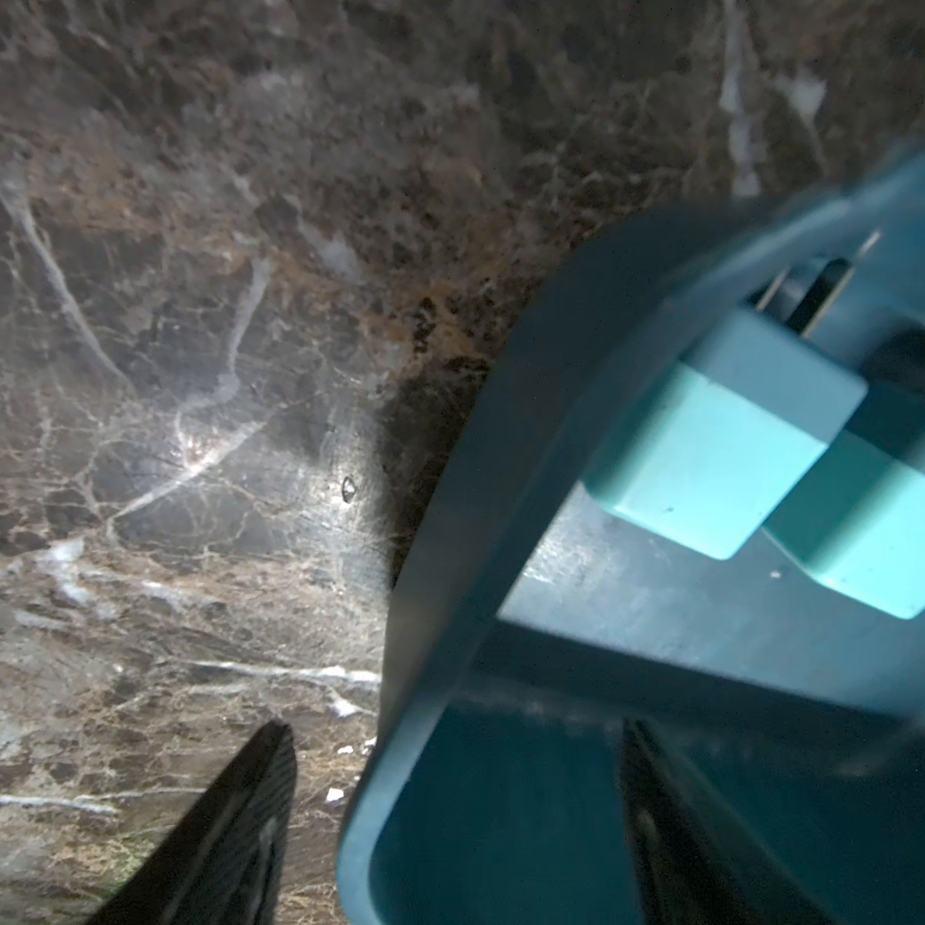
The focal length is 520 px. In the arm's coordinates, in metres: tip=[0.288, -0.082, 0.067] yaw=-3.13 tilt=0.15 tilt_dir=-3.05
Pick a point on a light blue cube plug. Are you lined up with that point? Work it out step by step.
Light blue cube plug: at (716, 445)
Going straight down, the gripper lands at: (424, 564)
Gap right in the image ≈ 0.056 m
Gap up in the image ≈ 0.043 m
Image right, in the arm's axes = (cos(yaw), sin(yaw)) = (cos(-3.13), sin(-3.13)) = (-1.000, -0.012)
Image up, in the arm's axes = (-sin(yaw), cos(yaw)) = (0.012, -1.000)
Move = gap right × image right + gap up × image up = 0.056 × (-1.000, -0.012) + 0.043 × (0.012, -1.000) = (-0.055, -0.044) m
New position = tip + move = (0.288, -0.082) + (-0.055, -0.044) = (0.233, -0.126) m
Distance to move = √((-0.055)² + (-0.044)²) = 0.070 m
Lined up (within 0.02 m)? 0.070 ≥ 0.02, so no
